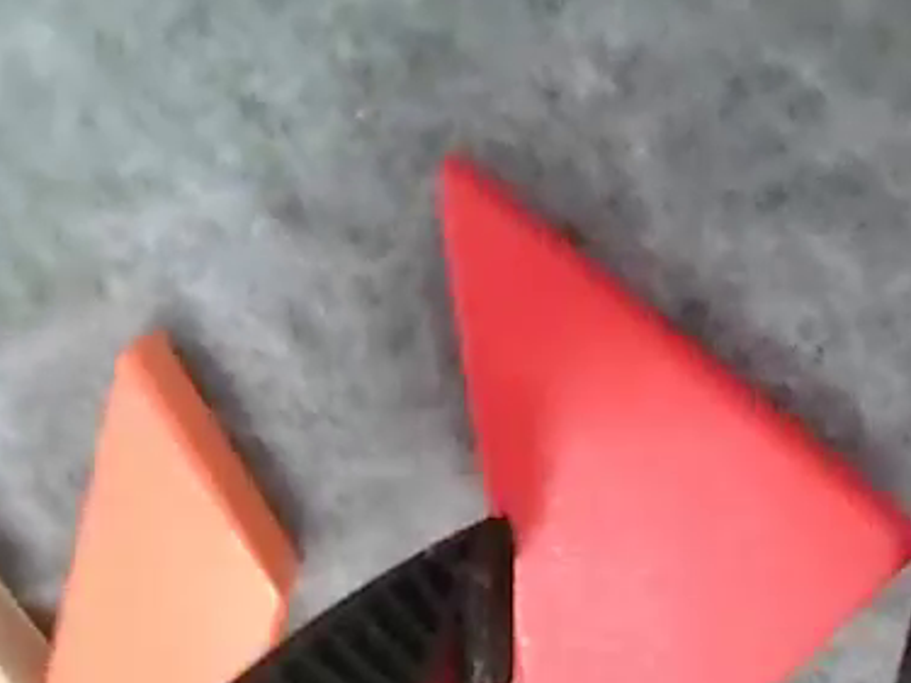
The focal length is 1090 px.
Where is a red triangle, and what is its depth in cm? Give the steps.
Pixel: (698, 543)
Endpoints: (508, 517), (841, 460)
Size in the image = √((841 - 508)² + (517 - 460)²) = 338 px
Physical size ≈ 3.9 cm
Distance = focal length · physical size / size in the image = 1090 · 3.9 / 338 = 12.6 cm
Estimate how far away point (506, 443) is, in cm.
12.7
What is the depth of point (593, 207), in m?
0.12
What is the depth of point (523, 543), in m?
0.13
